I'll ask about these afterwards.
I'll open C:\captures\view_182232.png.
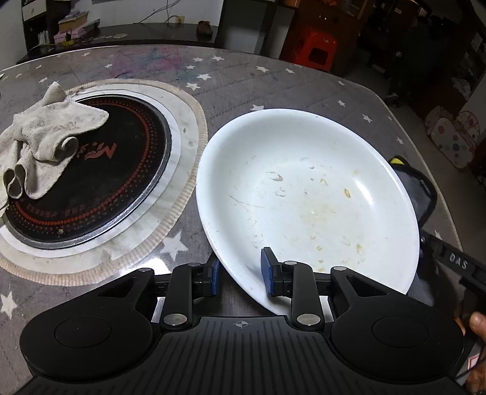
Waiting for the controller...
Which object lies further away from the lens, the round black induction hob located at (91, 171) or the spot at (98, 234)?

Looks like the round black induction hob located at (91, 171).

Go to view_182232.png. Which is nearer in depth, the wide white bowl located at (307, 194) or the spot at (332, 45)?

The wide white bowl located at (307, 194) is nearer.

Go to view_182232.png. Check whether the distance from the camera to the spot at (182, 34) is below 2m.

yes

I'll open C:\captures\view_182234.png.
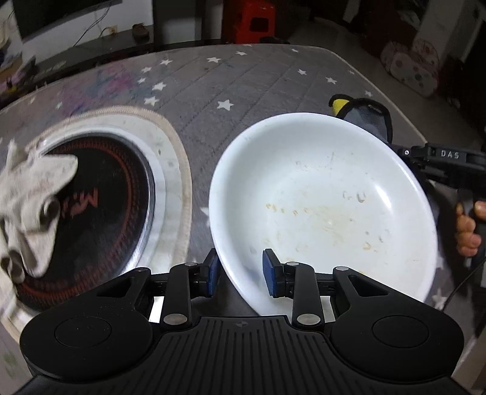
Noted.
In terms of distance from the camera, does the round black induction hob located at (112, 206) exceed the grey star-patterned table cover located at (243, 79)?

no

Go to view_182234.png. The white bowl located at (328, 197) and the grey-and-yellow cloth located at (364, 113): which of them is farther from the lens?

The grey-and-yellow cloth, it's more distant.

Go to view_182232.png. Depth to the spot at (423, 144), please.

It's roughly 1.921m from the lens.

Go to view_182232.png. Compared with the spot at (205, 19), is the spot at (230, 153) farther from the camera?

no

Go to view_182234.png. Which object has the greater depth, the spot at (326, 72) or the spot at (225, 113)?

It would be the spot at (326, 72).

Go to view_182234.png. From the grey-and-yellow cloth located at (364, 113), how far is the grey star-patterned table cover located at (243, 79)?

~0.194m

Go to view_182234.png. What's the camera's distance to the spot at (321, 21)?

Maybe 3.022m.

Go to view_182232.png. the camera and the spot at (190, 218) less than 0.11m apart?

no

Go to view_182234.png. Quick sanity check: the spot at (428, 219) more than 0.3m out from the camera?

no

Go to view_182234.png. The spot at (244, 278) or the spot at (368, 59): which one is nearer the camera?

Closer: the spot at (244, 278)

